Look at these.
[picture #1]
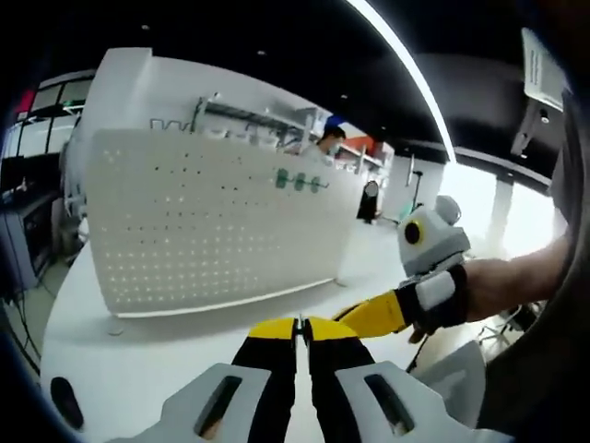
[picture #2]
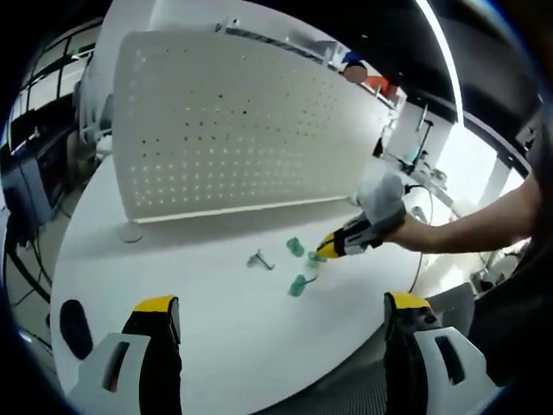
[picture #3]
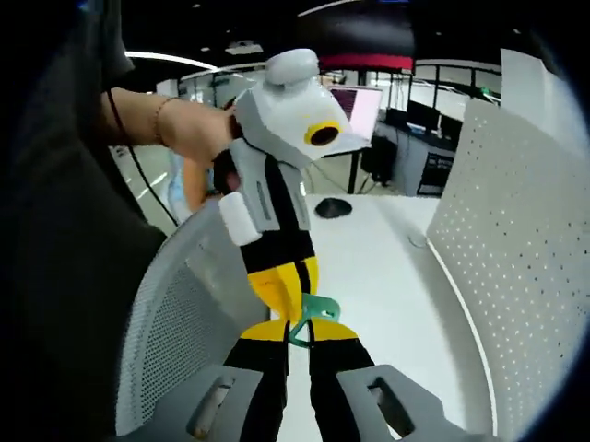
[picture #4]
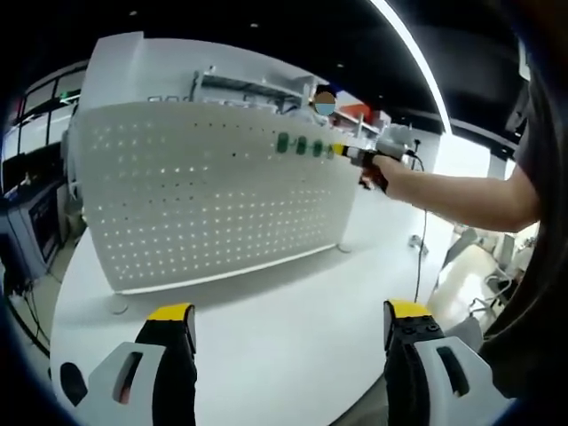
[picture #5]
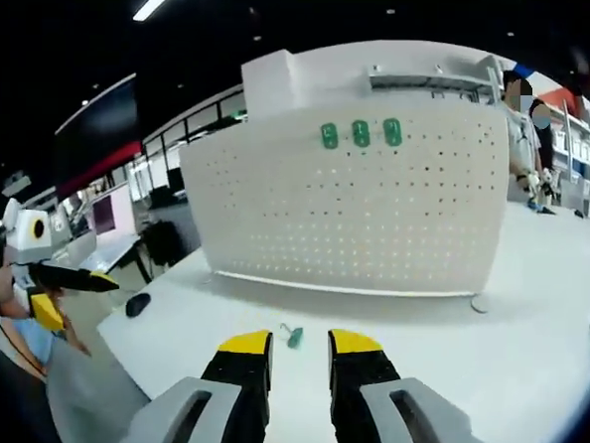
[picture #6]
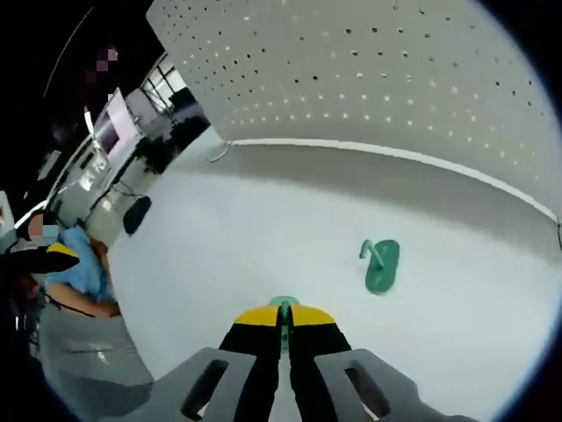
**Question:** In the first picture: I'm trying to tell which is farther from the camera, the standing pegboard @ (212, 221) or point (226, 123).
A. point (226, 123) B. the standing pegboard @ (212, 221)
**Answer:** A

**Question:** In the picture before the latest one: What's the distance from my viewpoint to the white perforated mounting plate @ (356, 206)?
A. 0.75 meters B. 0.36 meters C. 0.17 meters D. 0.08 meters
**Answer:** B

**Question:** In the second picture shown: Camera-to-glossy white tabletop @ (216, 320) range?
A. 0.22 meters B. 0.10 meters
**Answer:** A

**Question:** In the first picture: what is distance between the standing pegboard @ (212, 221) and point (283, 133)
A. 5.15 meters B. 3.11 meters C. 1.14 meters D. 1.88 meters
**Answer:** B

